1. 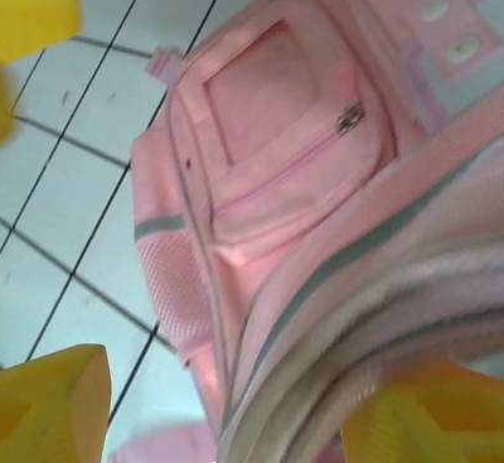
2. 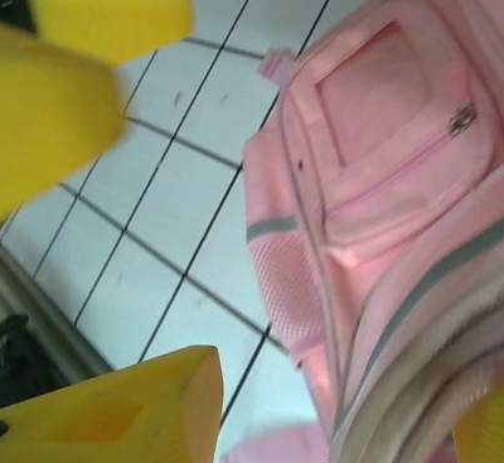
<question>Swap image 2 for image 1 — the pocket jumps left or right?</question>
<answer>left</answer>
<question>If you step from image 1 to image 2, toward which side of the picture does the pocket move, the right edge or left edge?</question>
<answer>right edge</answer>
